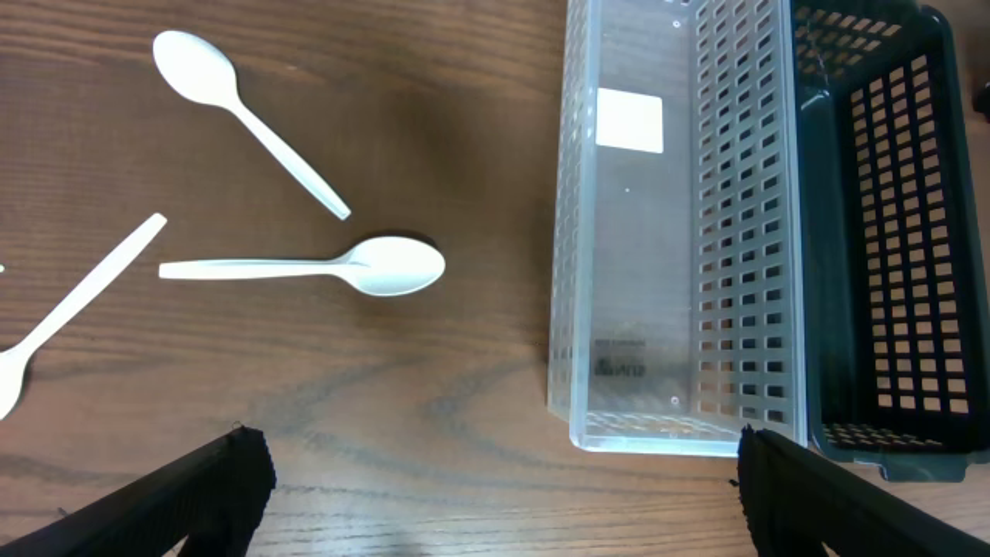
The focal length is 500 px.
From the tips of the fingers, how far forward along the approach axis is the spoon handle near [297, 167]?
Looks like 9.7 inches.
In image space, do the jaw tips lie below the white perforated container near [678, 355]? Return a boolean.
True.
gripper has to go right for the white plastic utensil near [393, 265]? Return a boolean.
False
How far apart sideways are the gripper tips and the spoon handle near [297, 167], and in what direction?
From here, 5.0 inches left.
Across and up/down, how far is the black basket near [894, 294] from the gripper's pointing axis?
To line the gripper up with the black basket near [894, 294] in its own frame, it should move 10.9 inches right and 3.6 inches down.
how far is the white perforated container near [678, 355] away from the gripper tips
About 11.1 inches.
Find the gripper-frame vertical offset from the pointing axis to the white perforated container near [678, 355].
You'd move 5.1 inches down.
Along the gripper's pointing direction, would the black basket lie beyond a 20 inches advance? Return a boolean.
False
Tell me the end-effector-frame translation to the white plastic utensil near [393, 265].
The gripper should go 2.6 inches left, 2.3 inches down and 8.5 inches forward.
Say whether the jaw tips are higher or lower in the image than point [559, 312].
The jaw tips are lower in the image.
